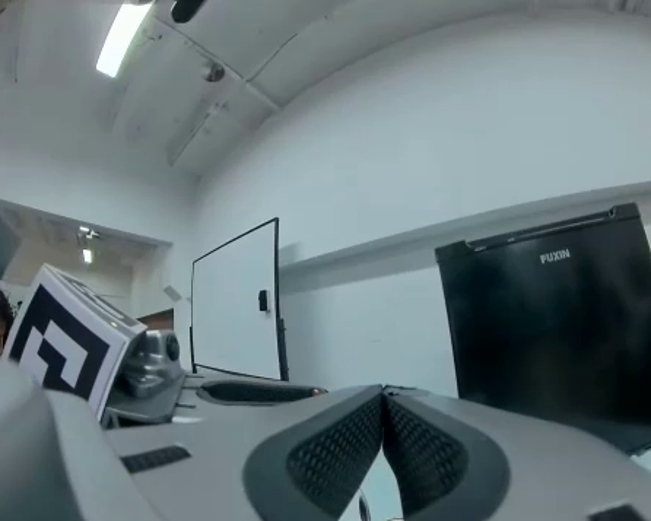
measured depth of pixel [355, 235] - 44 inches
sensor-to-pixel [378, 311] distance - 44 inches
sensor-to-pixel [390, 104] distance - 45 inches
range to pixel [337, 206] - 48 inches
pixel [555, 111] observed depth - 22 inches
